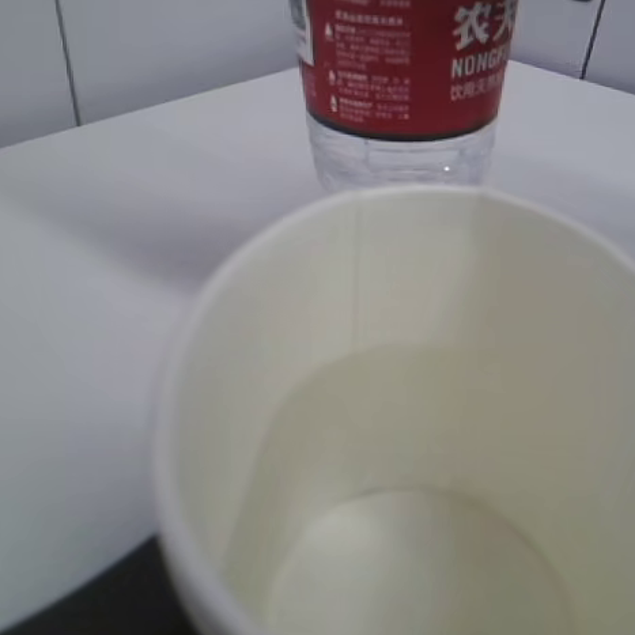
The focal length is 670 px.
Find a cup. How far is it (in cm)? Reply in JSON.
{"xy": [448, 430], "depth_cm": 14.1}
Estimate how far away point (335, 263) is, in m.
0.108
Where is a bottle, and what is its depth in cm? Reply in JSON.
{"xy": [403, 70], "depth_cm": 19.2}
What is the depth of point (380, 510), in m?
0.153
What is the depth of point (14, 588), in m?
0.164
